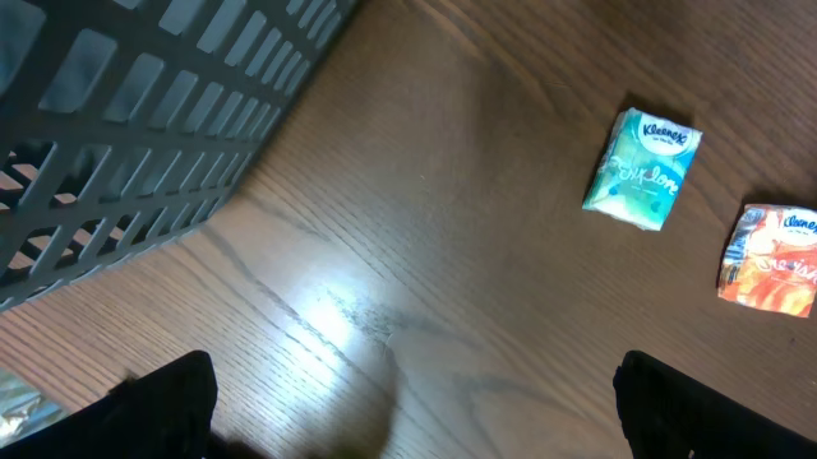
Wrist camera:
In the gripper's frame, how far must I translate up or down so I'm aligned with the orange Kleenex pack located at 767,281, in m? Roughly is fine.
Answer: down: 0.09
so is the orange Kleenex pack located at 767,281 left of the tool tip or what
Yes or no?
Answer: No
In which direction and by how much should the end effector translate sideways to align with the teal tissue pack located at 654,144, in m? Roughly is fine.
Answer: right: 0.17
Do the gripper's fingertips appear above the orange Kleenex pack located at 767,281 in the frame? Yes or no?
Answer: No
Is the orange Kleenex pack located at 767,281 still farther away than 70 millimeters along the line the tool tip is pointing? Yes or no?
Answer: Yes
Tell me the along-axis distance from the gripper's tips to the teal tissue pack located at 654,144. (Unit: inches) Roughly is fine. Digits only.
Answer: 8
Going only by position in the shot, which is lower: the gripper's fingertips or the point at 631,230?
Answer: The gripper's fingertips
